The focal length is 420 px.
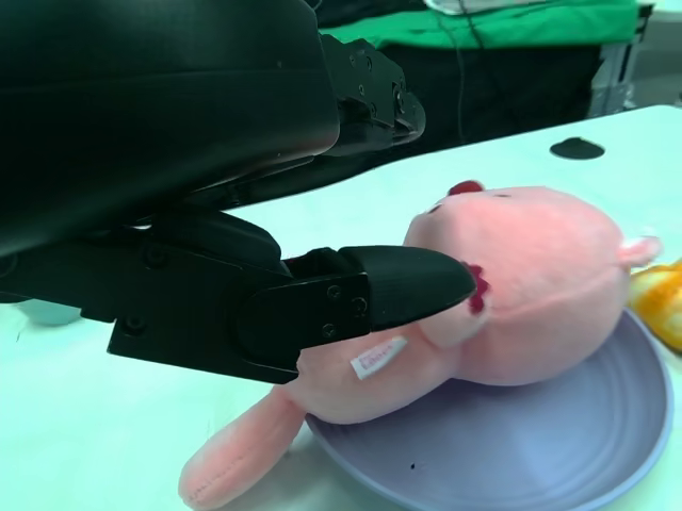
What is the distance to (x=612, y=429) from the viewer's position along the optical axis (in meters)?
0.219

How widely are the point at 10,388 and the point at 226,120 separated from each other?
34.1 centimetres

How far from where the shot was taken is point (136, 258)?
0.078m

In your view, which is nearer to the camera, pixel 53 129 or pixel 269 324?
pixel 53 129

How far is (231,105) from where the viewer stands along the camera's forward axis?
66mm

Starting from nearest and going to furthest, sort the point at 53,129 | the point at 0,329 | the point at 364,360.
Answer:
the point at 53,129 → the point at 364,360 → the point at 0,329

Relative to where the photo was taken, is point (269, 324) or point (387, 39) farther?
point (387, 39)

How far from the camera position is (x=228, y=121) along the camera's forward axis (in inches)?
2.60

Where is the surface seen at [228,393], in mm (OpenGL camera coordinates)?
(-78, -91, -276)

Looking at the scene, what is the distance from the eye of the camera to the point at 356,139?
126mm

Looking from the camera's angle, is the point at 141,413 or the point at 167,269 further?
the point at 141,413

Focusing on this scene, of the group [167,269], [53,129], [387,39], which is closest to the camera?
[53,129]

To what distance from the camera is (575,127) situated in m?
0.581

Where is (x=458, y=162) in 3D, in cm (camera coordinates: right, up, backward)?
(14.1, 11.7, -53.0)

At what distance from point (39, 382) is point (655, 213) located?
53.3cm

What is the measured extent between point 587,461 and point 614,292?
0.291 ft

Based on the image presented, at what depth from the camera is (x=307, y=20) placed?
80mm

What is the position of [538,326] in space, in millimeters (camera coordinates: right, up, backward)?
(83, -31, -182)

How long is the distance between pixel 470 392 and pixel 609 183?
0.325 meters

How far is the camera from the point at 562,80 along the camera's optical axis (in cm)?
81.5

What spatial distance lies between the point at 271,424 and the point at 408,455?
7.9cm

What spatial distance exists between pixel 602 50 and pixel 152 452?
0.962 metres

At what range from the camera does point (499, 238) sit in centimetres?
18.5
